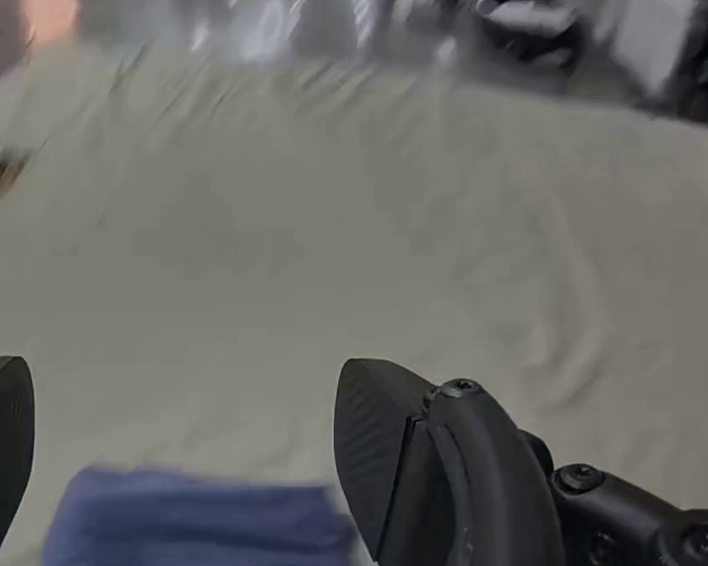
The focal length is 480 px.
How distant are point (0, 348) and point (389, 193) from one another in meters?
0.548

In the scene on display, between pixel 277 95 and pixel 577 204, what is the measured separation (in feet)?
1.926

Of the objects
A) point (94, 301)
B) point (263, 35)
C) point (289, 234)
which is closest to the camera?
point (94, 301)

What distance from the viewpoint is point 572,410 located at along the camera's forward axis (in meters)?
0.504

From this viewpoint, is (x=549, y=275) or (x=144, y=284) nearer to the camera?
(x=144, y=284)

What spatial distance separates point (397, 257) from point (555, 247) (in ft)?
0.842

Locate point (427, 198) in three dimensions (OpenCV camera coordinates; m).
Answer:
(0.111, -0.120, 0.718)

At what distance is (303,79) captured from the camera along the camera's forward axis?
3.111 feet

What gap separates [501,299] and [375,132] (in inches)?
15.59

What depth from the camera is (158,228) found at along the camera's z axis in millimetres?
564

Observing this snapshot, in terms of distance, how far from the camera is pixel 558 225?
73.1cm

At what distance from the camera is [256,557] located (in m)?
0.331

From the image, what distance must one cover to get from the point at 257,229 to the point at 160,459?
0.315 metres

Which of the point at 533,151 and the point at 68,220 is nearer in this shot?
the point at 68,220

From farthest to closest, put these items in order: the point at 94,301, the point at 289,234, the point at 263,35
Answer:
the point at 263,35, the point at 289,234, the point at 94,301

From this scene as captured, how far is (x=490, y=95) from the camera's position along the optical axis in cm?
105.6

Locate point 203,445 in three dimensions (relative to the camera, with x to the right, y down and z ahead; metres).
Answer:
(-0.120, 0.147, 0.402)

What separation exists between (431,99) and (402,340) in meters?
0.644

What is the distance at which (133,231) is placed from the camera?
55.0 centimetres

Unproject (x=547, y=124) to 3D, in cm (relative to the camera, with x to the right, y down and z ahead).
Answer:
(44.5, -31.1, 99.9)

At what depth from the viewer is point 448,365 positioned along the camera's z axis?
20.27 inches

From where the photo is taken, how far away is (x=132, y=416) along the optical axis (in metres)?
0.399

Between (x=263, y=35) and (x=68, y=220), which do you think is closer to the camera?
(x=68, y=220)
